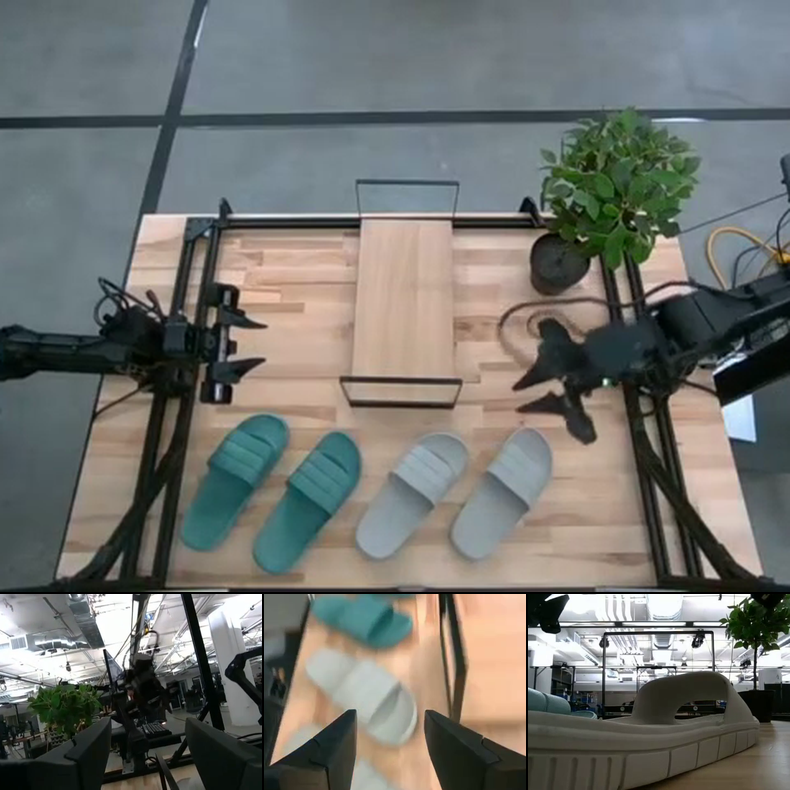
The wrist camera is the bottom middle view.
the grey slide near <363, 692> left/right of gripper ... left
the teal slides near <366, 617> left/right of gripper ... left
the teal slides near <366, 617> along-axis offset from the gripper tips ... 36 cm
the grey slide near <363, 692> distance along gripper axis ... 22 cm
